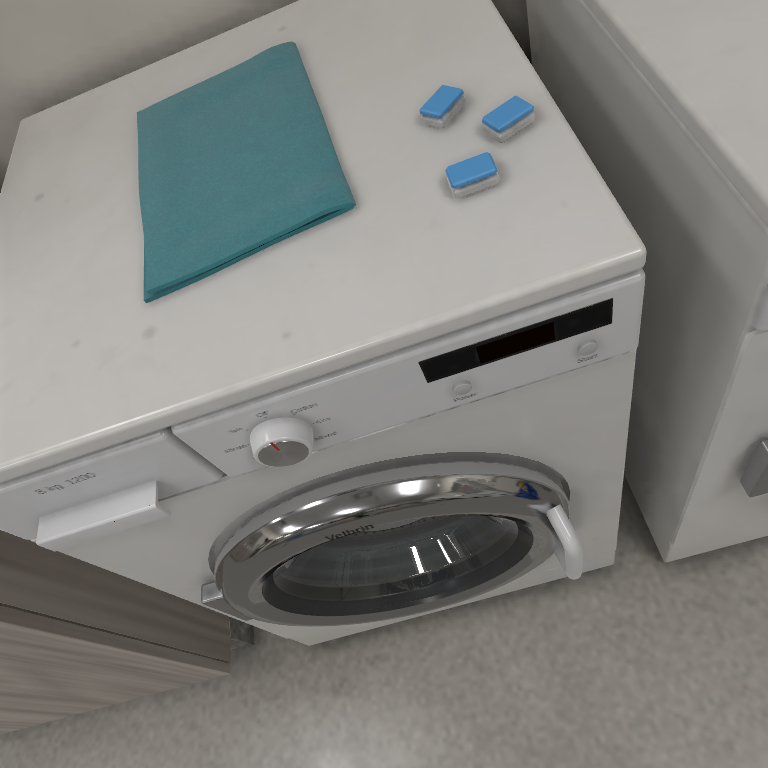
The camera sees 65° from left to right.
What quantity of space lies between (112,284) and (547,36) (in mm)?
601

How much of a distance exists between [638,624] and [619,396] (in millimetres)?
658

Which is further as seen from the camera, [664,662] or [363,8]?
[664,662]

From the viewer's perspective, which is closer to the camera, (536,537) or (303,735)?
(536,537)

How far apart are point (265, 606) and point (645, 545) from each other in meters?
0.716

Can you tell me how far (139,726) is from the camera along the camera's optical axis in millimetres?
1203

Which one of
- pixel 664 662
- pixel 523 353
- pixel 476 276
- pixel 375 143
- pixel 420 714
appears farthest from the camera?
pixel 420 714

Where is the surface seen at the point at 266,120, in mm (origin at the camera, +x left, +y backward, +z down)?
(118, -606, -265)

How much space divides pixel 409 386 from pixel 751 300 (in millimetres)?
270

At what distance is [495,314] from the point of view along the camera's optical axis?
43.3 centimetres

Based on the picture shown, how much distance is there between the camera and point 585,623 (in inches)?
42.01

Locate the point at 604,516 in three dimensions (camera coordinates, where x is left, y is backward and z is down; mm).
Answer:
(-312, -851, 187)

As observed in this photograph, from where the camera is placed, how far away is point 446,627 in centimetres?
113.1

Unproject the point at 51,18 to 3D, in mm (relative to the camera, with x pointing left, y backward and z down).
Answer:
(408, -739, -449)

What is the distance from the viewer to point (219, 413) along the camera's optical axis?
47.3 cm

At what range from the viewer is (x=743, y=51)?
47.5 cm

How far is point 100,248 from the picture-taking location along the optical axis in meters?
0.592

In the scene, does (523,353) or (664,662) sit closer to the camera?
(523,353)

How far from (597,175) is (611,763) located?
3.059ft

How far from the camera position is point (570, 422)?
1.956 feet

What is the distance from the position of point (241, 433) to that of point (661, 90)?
44.7 centimetres

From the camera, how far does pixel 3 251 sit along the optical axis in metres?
0.641

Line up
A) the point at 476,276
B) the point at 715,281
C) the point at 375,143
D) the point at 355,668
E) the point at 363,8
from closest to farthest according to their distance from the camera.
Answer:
the point at 476,276 → the point at 715,281 → the point at 375,143 → the point at 363,8 → the point at 355,668
